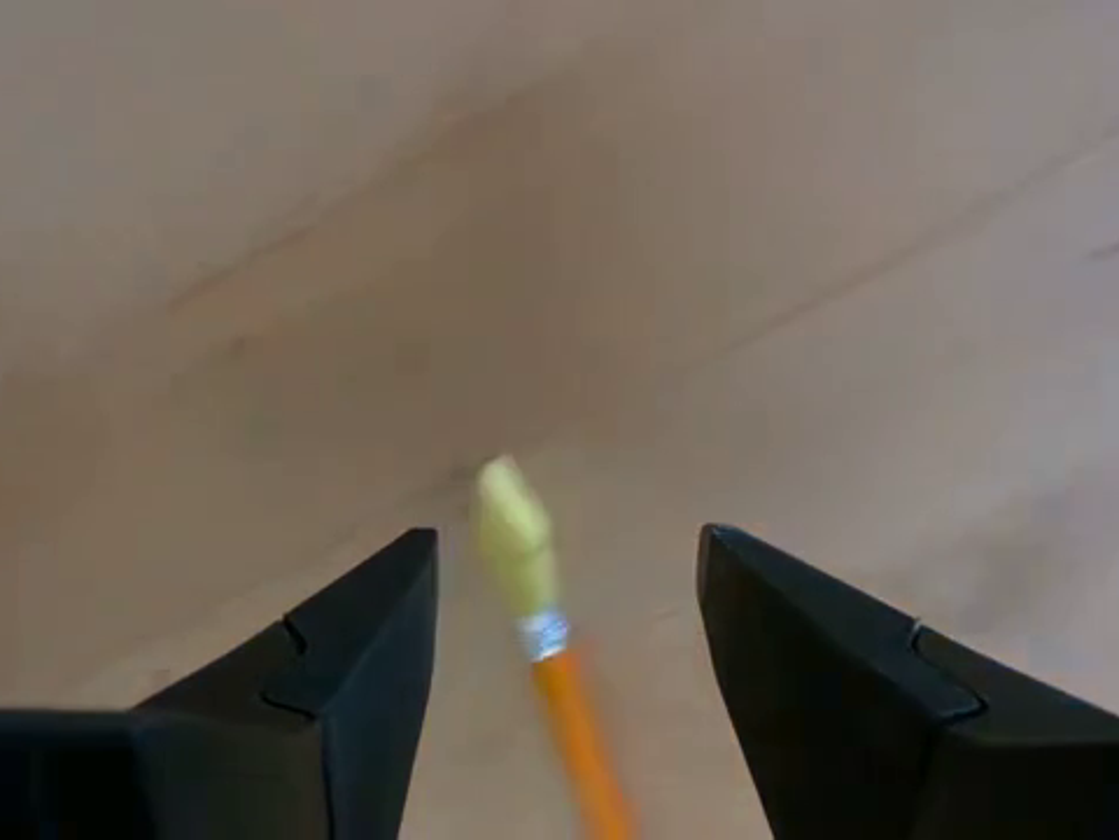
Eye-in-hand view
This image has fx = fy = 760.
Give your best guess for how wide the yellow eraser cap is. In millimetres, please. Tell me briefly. Probably around 13 millimetres.
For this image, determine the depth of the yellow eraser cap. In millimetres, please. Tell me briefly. Roughly 134 millimetres from the viewpoint.
